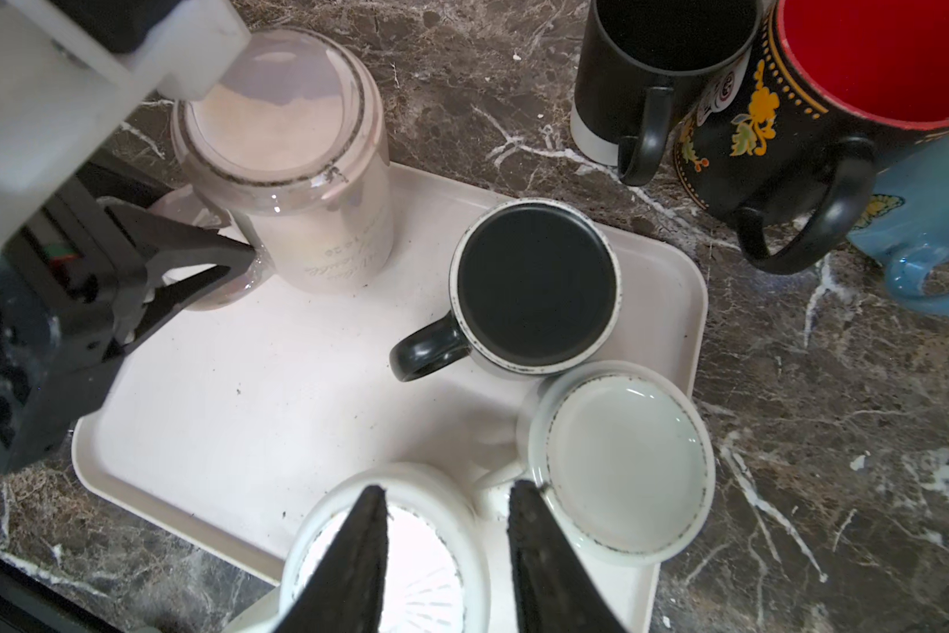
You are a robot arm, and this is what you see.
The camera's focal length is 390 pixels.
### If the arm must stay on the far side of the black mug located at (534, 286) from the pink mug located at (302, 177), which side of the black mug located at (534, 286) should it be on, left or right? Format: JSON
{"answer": "right"}

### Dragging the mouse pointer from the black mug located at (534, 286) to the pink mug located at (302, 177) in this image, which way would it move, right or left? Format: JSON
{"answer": "left"}

